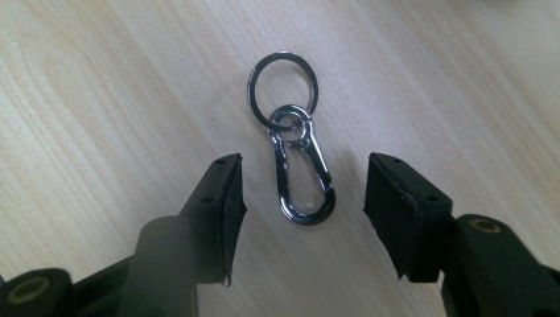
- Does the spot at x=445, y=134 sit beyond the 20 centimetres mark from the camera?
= No.
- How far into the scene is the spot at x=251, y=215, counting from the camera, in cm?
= 12.2
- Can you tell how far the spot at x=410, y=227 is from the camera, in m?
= 0.071
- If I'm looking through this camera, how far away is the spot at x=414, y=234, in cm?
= 7.0
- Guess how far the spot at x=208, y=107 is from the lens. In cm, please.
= 11.9
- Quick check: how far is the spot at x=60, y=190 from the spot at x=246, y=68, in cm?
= 9.5
